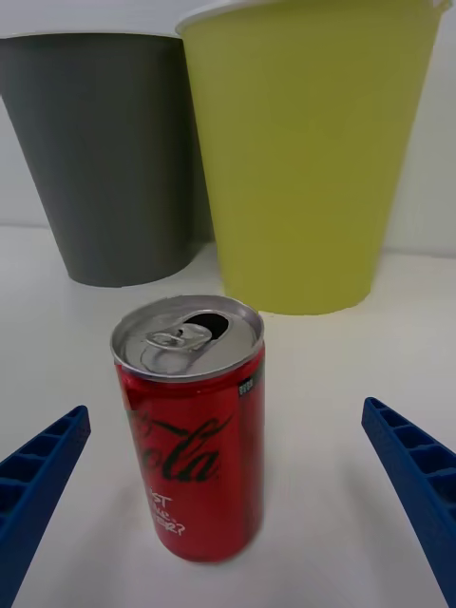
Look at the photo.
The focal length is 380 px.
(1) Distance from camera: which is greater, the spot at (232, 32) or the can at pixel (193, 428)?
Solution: The spot at (232, 32).
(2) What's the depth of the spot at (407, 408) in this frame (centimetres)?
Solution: About 23.1 cm.
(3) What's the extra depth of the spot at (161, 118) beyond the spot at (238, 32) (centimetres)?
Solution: About 11.1 cm.
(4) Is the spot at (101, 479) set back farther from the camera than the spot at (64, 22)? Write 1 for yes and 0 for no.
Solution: 0
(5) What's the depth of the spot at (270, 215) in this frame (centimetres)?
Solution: About 29.4 cm.
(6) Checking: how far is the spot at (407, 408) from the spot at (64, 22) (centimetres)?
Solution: About 58.3 cm.
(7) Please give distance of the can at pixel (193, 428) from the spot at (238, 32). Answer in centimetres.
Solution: About 24.0 cm.
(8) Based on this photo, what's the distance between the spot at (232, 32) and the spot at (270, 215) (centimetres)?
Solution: About 12.2 cm.
